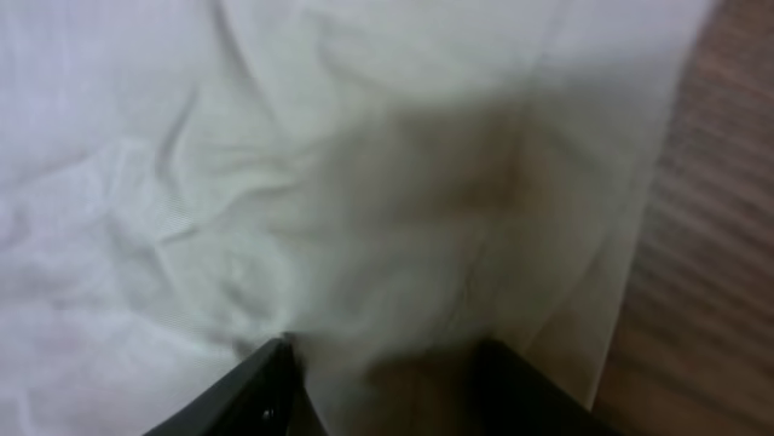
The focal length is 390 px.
How much should the hand move in the plane perpendicular to the gripper's axis to point right at the cloth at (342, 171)? Answer: 11 millimeters left / 37 millimeters up
